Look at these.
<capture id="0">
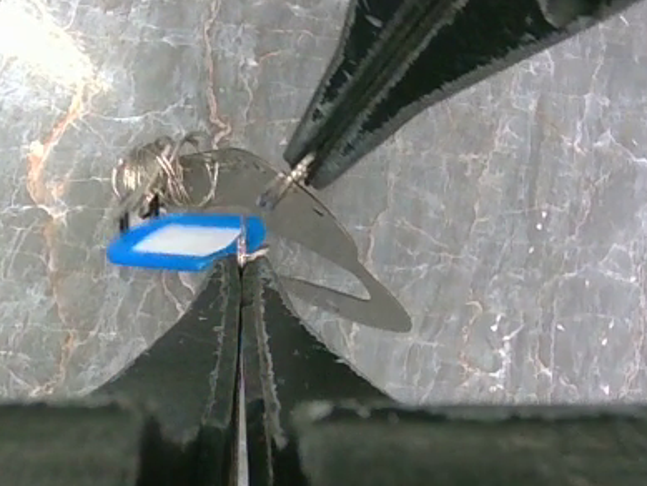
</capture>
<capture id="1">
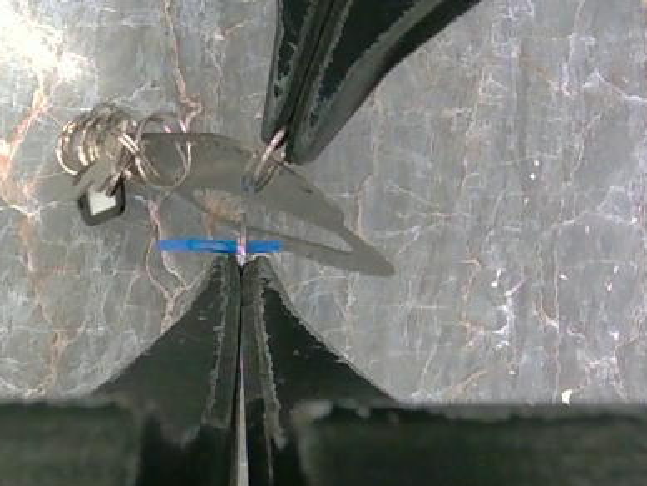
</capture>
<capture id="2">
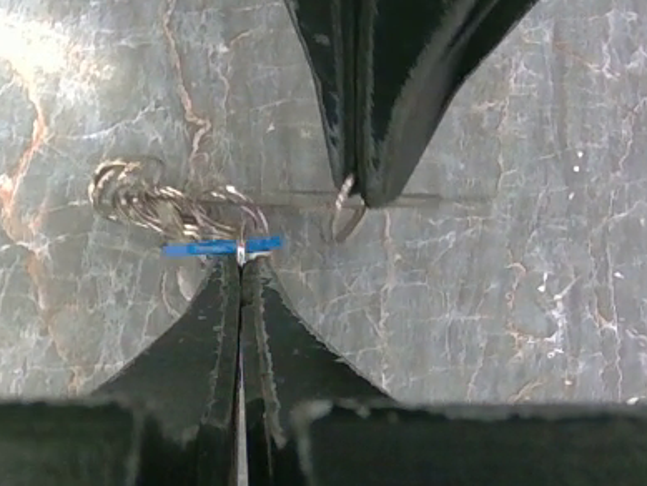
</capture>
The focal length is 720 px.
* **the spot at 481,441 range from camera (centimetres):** 3.4
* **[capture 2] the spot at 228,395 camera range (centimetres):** 8.0
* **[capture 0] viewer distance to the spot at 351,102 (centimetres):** 13.8
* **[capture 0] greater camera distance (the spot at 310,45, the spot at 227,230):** spot at 310,45
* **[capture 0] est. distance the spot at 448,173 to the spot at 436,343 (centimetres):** 8.6
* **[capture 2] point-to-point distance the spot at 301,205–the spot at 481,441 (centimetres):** 27.9
